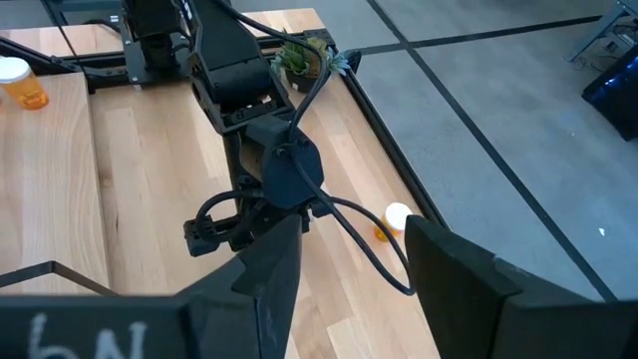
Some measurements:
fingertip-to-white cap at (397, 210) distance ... 41.2 centimetres
